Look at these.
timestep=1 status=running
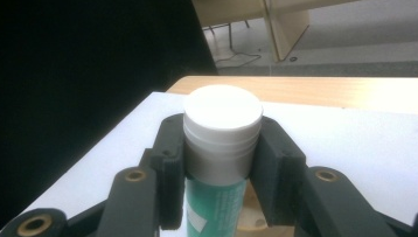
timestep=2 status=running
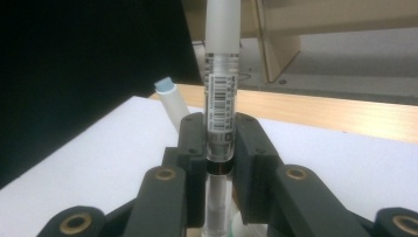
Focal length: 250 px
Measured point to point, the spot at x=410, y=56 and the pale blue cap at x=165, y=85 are 200.1 cm apart.
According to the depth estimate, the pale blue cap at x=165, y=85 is 15.0 cm from the camera.
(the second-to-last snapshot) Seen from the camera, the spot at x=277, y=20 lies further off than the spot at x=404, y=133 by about 137.3 cm.
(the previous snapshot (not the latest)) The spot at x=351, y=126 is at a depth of 30.7 cm.
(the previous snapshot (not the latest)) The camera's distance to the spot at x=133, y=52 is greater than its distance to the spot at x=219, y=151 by 108.5 cm.
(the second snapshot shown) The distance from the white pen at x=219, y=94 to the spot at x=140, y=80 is 111.5 cm.
